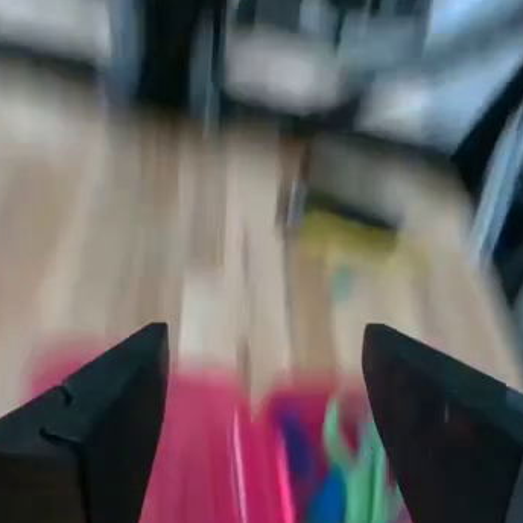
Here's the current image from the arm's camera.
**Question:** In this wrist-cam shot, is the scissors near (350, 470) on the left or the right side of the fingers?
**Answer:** Right, no doubt.

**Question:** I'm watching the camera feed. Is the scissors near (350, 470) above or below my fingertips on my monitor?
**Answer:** The scissors near (350, 470) appears below the fingertips in the shot.

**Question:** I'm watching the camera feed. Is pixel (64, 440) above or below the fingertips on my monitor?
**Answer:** Pixel (64, 440) appears below the fingertips in the picture.

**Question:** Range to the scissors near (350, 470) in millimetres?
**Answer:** Roughly 347 mm.

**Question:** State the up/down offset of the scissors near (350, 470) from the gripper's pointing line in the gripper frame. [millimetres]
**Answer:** Roughly 202 mm down.

